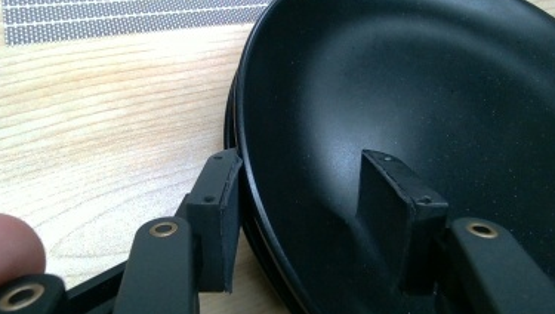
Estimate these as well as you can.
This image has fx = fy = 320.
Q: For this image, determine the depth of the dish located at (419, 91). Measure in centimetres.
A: approximately 17.1 centimetres
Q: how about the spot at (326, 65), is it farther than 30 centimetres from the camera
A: nope
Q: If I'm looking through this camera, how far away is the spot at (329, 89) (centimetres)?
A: approximately 14.7 centimetres
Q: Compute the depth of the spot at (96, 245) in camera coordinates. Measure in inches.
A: approximately 4.7 inches
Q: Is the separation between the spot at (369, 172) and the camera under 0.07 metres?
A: nope
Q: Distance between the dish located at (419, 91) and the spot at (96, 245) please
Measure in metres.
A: approximately 0.167 metres
